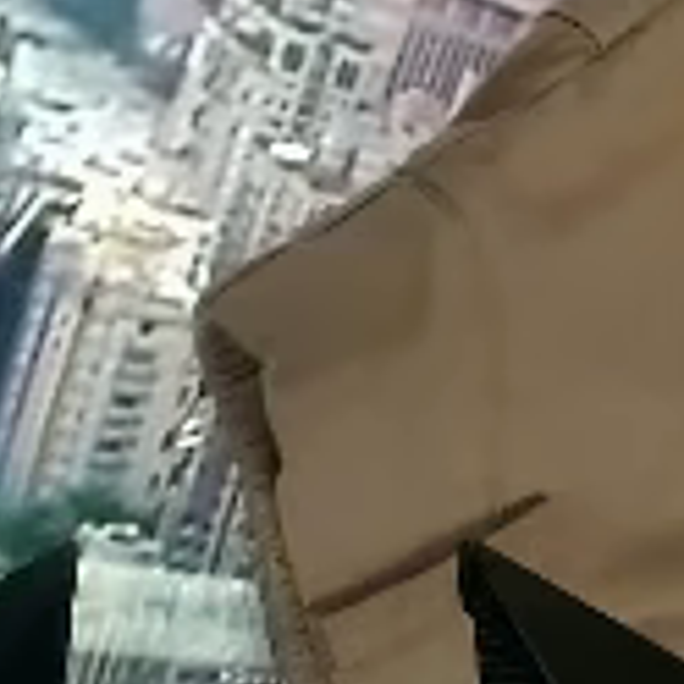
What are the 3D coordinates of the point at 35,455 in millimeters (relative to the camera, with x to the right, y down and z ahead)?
(-49, 18, 209)

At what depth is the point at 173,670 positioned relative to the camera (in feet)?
0.760

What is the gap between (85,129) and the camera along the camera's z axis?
0.659ft

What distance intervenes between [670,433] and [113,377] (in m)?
0.116

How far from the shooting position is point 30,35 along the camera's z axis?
0.194 meters

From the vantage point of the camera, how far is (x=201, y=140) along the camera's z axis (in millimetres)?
211

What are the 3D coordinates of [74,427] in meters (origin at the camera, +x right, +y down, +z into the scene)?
(-0.043, 0.014, 0.211)

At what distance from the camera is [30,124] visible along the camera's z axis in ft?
0.645

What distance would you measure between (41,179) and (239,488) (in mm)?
65

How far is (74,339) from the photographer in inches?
8.19

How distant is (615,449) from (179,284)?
9.7 centimetres

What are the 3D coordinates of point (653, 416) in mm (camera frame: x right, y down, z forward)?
(61, 15, 265)

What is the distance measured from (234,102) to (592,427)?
9.7cm

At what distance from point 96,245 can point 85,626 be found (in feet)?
0.213

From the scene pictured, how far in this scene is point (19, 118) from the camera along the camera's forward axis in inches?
7.71

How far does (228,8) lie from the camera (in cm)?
20.8

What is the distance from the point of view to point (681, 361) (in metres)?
0.267
